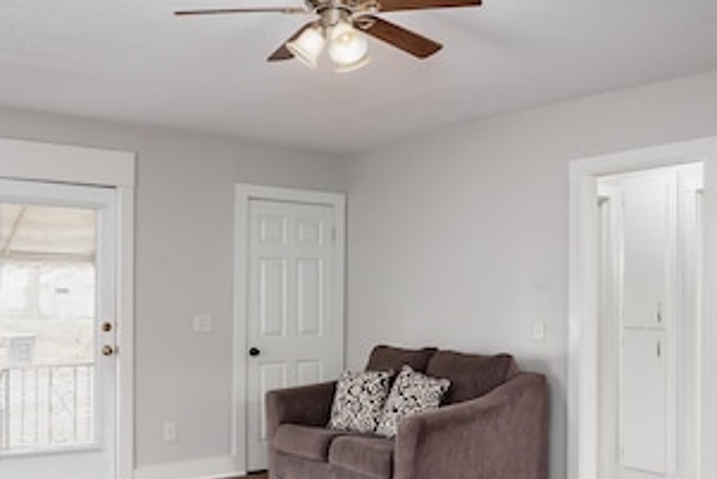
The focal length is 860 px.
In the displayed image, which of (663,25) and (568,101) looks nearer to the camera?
(663,25)

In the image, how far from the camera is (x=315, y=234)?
6.59 metres

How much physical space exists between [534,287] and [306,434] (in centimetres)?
164

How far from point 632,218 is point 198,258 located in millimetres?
3023

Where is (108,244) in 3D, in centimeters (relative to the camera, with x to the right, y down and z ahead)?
(-161, 5, 565)

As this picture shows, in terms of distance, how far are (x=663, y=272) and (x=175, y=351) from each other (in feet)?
11.0

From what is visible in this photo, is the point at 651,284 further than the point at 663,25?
Yes

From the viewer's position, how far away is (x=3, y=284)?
528cm

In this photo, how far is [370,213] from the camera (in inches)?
256

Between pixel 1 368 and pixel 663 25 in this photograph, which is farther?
pixel 1 368

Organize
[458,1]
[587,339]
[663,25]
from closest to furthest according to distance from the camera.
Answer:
1. [458,1]
2. [663,25]
3. [587,339]

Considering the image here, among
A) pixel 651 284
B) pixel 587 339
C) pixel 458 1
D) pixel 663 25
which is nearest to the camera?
pixel 458 1

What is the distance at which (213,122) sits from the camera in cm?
568

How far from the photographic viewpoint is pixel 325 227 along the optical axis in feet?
21.8

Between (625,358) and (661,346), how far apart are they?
1.01 feet

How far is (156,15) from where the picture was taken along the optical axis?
11.8 feet

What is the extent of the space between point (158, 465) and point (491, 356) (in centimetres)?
236

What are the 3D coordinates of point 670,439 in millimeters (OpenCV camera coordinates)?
(2097, 1344, 5575)

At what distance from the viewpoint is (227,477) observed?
234 inches

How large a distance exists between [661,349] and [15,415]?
13.7 ft

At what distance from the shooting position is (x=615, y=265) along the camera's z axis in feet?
19.7

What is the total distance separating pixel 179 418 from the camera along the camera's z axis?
5828 millimetres

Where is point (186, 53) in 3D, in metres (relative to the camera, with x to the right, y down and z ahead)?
(-0.79, -0.84, 4.13)
